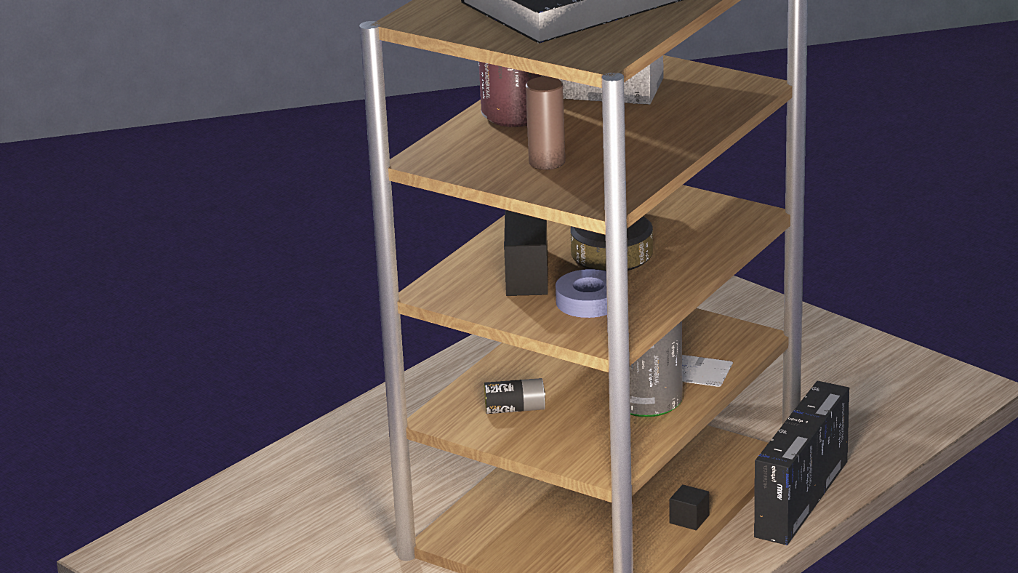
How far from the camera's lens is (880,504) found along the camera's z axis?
9.054 feet

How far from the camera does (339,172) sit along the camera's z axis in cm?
564.4

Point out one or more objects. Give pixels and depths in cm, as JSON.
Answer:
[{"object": "box", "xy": [800, 462], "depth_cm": 266.1}, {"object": "cylinder", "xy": [545, 123], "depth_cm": 242.2}]

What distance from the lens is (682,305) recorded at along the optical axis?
2503mm

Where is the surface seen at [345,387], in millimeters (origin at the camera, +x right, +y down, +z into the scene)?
(-312, 194, 4799)

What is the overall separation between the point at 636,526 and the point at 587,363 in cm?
32.8

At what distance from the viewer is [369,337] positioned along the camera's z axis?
4.968 metres

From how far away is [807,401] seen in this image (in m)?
2.743

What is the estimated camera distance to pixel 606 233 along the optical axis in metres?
2.336

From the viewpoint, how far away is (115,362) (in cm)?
492.1

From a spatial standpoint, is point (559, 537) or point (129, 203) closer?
point (559, 537)

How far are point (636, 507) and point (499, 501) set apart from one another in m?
0.151

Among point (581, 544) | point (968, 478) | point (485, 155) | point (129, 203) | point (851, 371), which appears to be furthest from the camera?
point (129, 203)

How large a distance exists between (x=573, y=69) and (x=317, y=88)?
3.719 meters

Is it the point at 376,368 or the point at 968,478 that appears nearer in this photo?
the point at 968,478

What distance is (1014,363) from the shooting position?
4.782 meters

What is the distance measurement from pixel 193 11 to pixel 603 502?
129.90 inches

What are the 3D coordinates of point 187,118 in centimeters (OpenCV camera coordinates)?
(-75.9, -39.7, 592.7)
